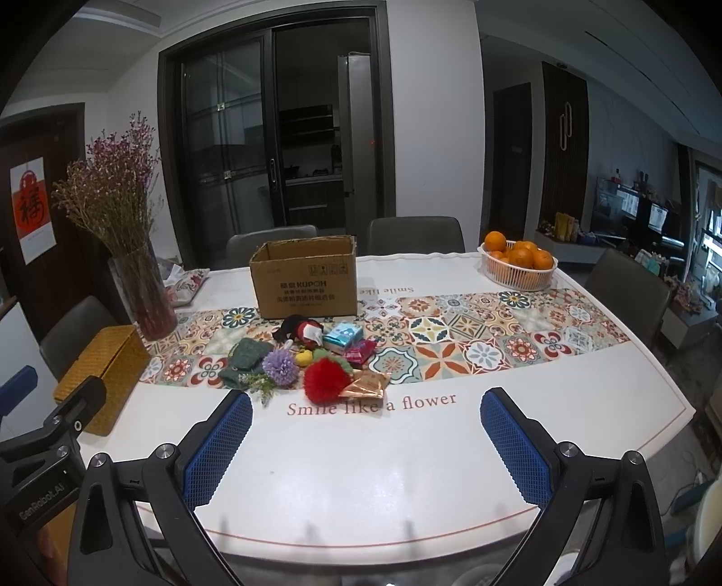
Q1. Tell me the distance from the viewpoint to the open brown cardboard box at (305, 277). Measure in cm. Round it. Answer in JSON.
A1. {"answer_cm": 58}

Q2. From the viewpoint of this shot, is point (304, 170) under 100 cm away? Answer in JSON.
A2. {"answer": false}

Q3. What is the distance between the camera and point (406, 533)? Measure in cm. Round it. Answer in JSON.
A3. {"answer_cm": 25}

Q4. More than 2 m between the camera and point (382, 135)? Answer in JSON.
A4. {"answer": false}

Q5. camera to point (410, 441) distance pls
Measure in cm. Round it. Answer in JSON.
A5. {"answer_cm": 36}

